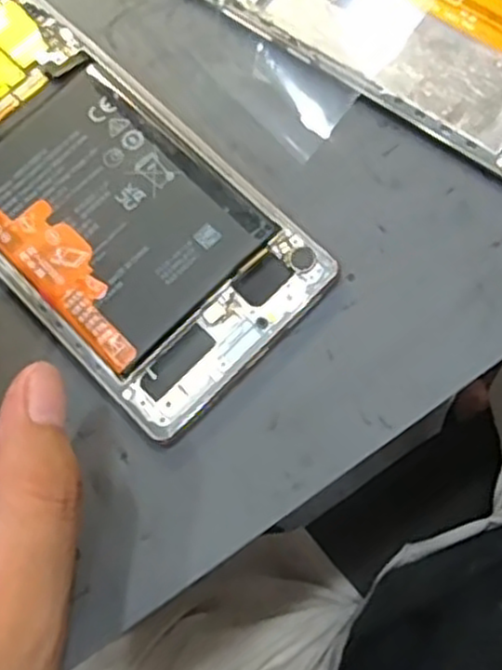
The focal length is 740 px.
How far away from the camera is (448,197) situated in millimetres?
220

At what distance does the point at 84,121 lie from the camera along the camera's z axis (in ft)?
0.744

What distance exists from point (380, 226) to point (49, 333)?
0.102 m

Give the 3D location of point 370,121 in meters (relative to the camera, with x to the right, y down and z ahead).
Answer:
(0.037, -0.067, 0.229)

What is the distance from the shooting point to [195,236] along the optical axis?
0.707ft

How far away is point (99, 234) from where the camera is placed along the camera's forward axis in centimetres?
21.8

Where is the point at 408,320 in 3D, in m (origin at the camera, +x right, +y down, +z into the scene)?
(0.045, -0.004, 0.213)

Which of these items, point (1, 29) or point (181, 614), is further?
point (181, 614)

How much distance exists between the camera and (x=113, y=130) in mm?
226

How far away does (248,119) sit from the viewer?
23.0 cm

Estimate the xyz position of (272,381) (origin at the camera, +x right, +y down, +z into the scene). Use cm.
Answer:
(0.6, 1.3, 21.1)

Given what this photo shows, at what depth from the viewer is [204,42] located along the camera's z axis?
238mm

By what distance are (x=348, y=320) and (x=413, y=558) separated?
0.336 metres

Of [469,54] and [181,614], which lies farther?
[181,614]

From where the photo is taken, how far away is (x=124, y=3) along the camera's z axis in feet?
0.802

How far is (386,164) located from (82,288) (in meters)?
0.099

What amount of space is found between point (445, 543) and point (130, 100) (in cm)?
38.3

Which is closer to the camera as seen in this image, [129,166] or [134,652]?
[129,166]

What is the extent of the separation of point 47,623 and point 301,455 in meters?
0.080

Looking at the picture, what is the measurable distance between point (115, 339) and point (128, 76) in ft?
0.284

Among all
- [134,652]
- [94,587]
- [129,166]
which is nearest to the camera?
[94,587]

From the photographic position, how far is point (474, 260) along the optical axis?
0.709 feet

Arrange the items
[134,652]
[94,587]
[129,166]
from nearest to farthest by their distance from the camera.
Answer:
[94,587]
[129,166]
[134,652]
